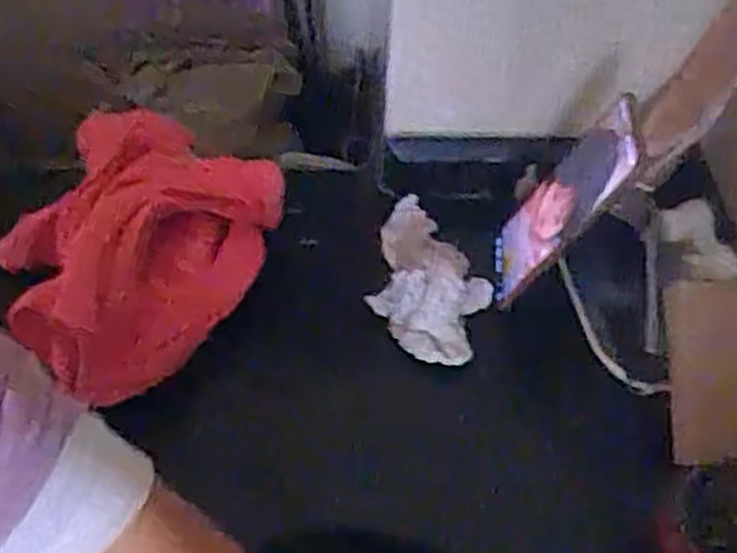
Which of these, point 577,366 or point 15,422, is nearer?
point 15,422

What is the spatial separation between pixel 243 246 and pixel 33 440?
1.082 ft

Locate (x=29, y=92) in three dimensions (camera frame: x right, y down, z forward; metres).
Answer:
(-0.339, -0.185, 0.903)

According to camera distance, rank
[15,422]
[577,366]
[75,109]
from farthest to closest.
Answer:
[75,109] → [577,366] → [15,422]

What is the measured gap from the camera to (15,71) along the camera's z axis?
89.2 cm

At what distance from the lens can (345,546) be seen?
0.511 meters

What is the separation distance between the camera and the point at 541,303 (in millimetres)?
578

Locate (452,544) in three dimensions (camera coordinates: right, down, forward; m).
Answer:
(0.050, 0.158, 0.509)

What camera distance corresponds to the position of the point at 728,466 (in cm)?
47.9

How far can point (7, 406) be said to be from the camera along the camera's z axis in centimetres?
26.2

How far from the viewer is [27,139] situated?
3.038 ft

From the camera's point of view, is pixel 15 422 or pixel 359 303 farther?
pixel 359 303

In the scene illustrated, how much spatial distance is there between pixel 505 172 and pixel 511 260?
7.7 cm

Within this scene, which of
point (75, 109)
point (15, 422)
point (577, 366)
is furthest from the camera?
point (75, 109)

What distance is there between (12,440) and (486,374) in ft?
1.173

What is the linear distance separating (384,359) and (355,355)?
1.9 cm

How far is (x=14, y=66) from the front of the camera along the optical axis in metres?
0.889

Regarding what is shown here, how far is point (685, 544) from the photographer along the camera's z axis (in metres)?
0.470

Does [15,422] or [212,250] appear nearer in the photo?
[15,422]

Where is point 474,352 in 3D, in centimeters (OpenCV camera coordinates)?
(7.1, 5.1, 57.3)

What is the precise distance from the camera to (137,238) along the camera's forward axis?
0.566m

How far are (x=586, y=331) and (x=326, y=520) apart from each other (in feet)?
0.674

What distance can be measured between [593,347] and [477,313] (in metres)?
0.081
